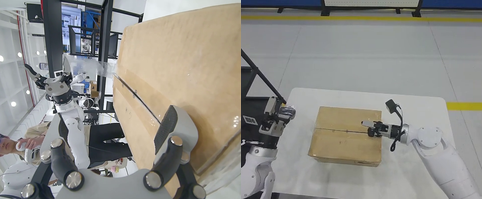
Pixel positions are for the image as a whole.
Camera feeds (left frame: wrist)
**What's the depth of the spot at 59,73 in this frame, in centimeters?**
43.9

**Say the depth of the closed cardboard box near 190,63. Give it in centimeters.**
9.6

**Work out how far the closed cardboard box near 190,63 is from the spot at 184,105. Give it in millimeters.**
39

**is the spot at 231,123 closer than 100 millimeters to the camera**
yes

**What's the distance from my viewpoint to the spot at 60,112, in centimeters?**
41.3

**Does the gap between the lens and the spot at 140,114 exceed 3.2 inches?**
yes

